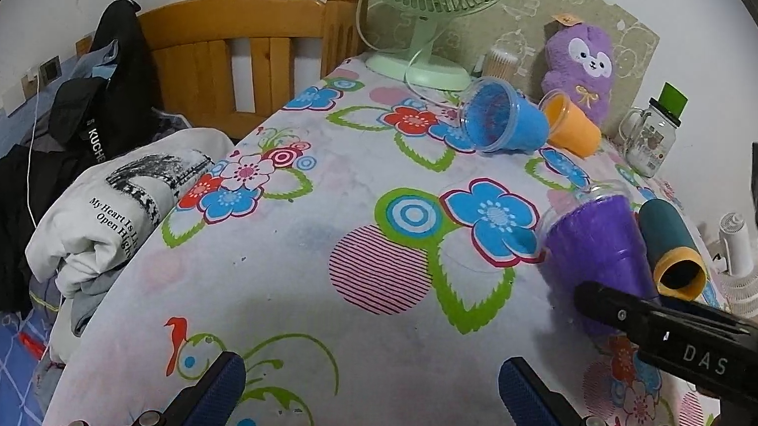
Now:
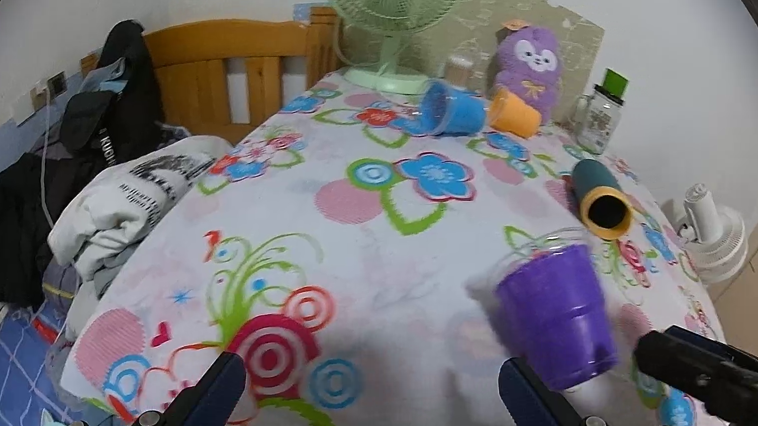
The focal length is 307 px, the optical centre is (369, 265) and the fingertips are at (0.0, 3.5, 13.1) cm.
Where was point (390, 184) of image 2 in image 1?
[439, 236]
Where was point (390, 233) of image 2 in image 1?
[442, 332]
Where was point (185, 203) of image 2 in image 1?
[143, 257]
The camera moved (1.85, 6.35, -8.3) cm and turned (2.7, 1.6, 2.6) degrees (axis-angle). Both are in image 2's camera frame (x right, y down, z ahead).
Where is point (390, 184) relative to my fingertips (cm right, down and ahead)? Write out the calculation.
Same point in image 1: (439, 236)
Lens distortion: small
With the camera's turn undone = (439, 236) rotated by (-2.7, -1.6, -2.6) degrees = (429, 248)
Disparity in y = 248 - 184 = 64 px
Pixels from centre = 248 - 265 = -17 px
Depth = (focal length * move down - pixels from centre * move ahead) / disparity = (307 * 6.35 - (-17) * (-8.3)) / 64 = (1949.45 - 141.1) / 64 = 1808.35 / 64 = 28.3 cm
Right of the camera ≈ 2.0 cm
Down from the camera ≈ -7.7 cm
Offset = (right, down, depth) - fingertips = (2.0, -7.7, 28.3) - (0.0, 3.5, 13.1) = (2.0, -11.2, 15.2) cm
Between the fingers? no
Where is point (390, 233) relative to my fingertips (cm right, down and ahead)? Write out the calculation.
Same point in image 1: (442, 332)
Lens distortion: small
With the camera's turn undone = (442, 332) rotated by (-2.7, -1.6, -2.6) degrees = (437, 344)
Disparity in y = 344 - 233 = 111 px
Pixels from centre = 344 - 265 = 79 px
Depth = (focal length * move down - pixels from centre * move ahead) / disparity = (307 * 6.35 - 79 * (-8.3)) / 111 = (1949.45 - (-655.7)) / 111 = 2605.15 / 111 = 23.5 cm
Right of the camera = (x - centre x) * depth / focal length = (390 - 369) * 23.5 / 307 = 1.6 cm
Down from the camera = (y - centre y) * depth / focal length = (233 - 265) * 23.5 / 307 = -2.4 cm
Offset = (right, down, depth) - fingertips = (1.6, -2.4, 23.5) - (0.0, 3.5, 13.1) = (1.6, -5.9, 10.4) cm
Between the fingers? no
